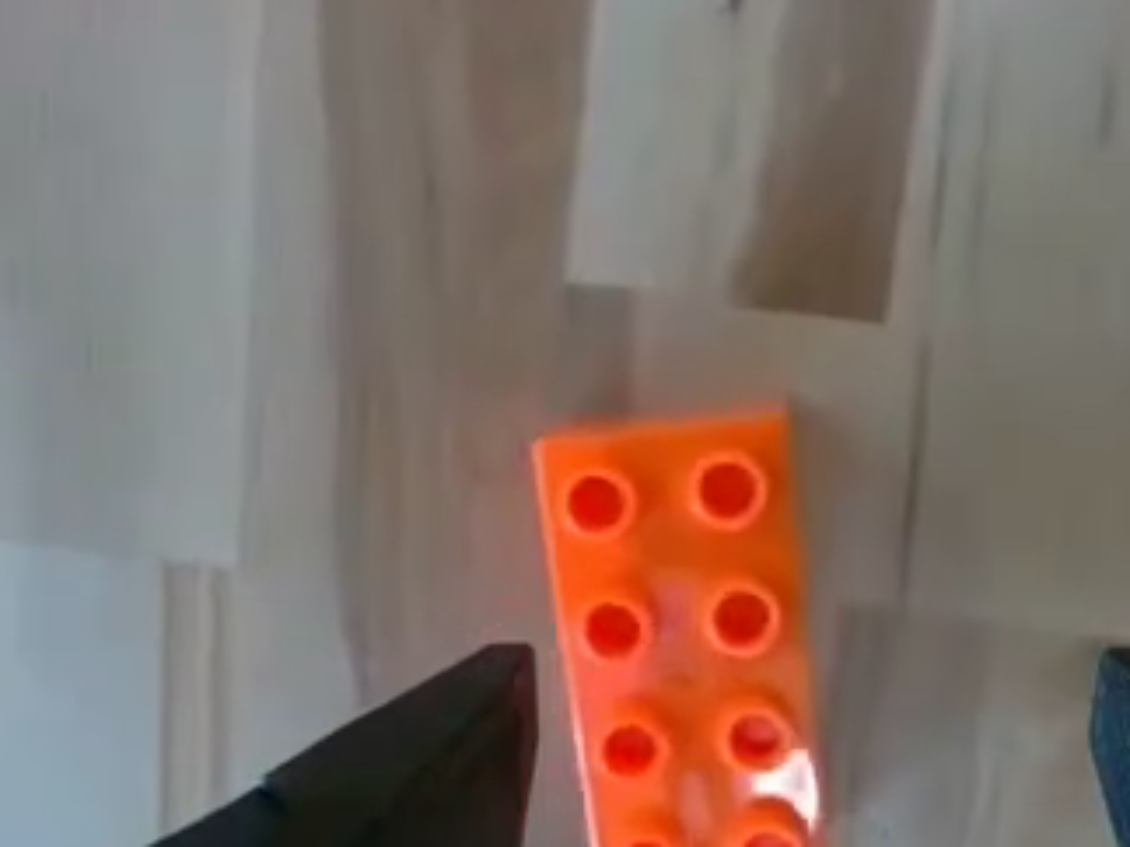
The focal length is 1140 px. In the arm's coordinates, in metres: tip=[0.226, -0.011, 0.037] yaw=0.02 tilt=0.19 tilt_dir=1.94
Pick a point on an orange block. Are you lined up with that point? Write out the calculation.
Orange block: pixel (666, 495)
Spot straight below the gripper: (828, 577)
Error right in the picture ≈ -0.020 m
Error up in the picture ≈ 0.015 m
Picture right, in the arm's axes = (cos(yaw), sin(yaw)) = (cos(0.02), sin(0.02)) = (1.000, 0.020)
Picture up, in the arm's axes = (-sin(yaw), cos(yaw)) = (-0.020, 1.000)
Move = error right · picture right + error up · picture up = -0.020 · (1.000, 0.020) + 0.015 · (-0.020, 1.000) = (-0.020, 0.015) m
Goal = tip + move = (0.226, -0.011) + (-0.020, 0.015) = (0.206, 0.004) m
Length of the move = √((-0.020)² + 0.015²) = 0.025 m
Lined up (within 0.02 m)? 0.025 ≥ 0.02, so no
